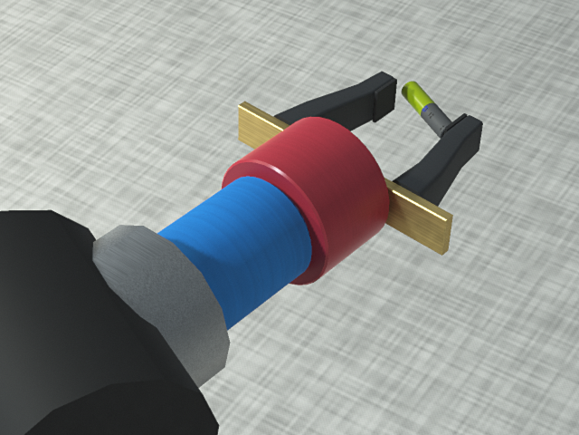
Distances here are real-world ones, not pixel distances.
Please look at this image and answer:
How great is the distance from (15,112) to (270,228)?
26.33 inches

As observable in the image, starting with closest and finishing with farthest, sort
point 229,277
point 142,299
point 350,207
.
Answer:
1. point 142,299
2. point 229,277
3. point 350,207

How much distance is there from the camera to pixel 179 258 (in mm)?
602

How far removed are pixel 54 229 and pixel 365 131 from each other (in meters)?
0.646

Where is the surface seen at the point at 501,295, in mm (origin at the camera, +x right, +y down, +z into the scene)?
(161, 59, 1069)

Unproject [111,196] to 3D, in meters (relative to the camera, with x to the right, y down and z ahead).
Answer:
(-0.148, -0.018, 1.172)

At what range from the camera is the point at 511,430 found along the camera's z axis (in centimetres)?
97.4

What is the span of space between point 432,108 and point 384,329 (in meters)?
0.335

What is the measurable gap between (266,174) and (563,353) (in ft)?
1.429

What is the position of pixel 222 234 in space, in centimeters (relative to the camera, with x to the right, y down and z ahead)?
(-3.0, 0.8, 63.1)

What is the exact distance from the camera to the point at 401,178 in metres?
0.686

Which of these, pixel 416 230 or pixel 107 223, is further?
pixel 107 223

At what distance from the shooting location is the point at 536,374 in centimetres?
101.0

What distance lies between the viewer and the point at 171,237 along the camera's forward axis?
62.8cm

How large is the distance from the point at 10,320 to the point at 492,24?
2.835 ft

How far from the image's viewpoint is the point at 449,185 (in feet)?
2.345

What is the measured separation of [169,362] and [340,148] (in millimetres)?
161

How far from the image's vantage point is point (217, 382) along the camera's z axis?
1.017 m

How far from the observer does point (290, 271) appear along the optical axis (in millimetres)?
655

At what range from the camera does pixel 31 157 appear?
1.213 meters

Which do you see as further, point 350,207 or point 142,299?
point 350,207

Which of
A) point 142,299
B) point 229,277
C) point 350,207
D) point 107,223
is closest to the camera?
point 142,299
